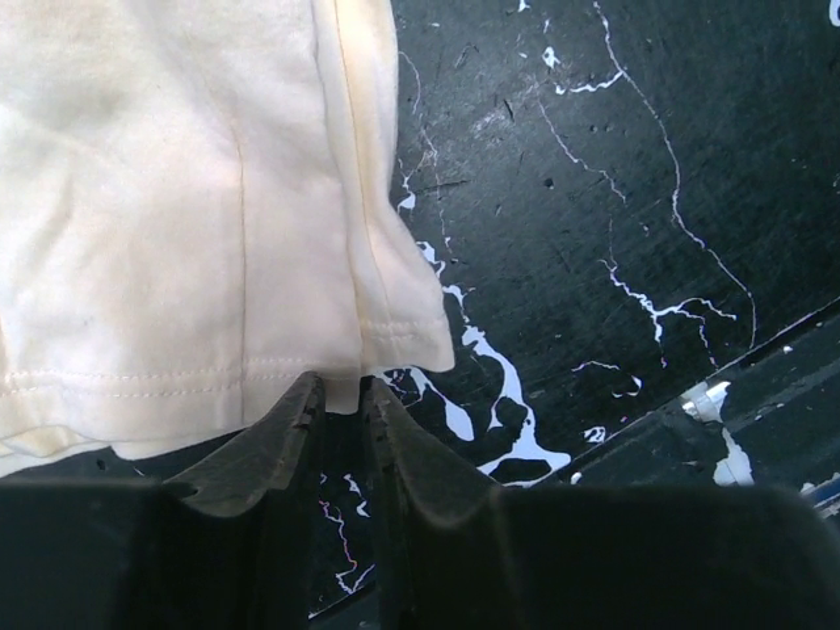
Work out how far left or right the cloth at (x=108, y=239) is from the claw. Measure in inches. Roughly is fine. About 2 in left.
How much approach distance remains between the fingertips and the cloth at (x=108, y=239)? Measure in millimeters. 15 mm along the approach axis.
